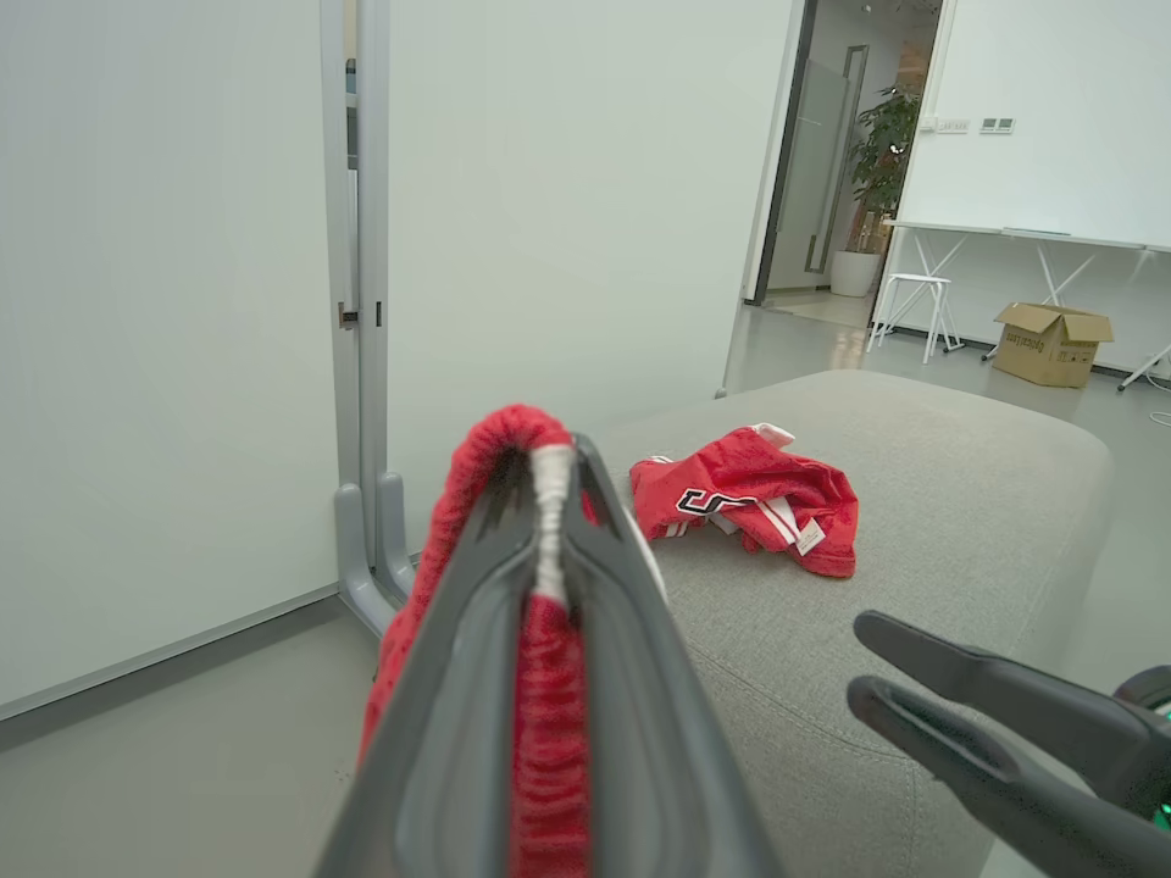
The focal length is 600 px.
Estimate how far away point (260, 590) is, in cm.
82.0
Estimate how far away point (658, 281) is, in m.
1.22
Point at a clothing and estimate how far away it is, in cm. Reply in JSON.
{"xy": [770, 495], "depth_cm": 50.7}
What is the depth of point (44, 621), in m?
0.65
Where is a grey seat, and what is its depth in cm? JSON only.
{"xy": [976, 473], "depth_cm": 75.4}
